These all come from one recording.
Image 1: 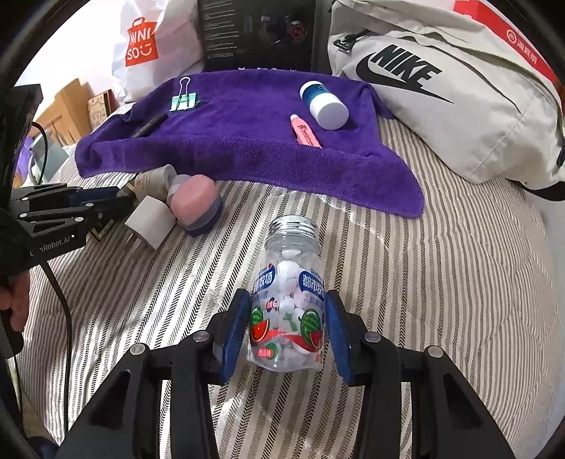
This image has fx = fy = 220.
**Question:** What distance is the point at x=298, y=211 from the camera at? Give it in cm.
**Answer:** 15.7

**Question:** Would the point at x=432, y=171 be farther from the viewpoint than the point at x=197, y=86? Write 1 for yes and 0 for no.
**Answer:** 0

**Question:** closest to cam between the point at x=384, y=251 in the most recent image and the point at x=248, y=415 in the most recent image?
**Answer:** point at x=248, y=415 in the most recent image

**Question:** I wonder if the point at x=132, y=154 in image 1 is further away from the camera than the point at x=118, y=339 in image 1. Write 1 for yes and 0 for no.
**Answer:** 1

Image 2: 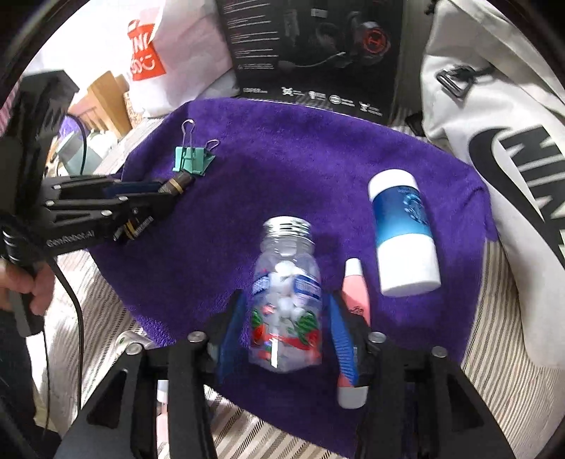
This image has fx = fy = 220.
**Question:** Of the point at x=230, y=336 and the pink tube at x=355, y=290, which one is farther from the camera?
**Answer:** pink tube at x=355, y=290

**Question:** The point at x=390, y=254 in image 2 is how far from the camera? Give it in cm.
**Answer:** 10.7

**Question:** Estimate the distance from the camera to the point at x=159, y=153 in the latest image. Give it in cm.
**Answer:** 20.6

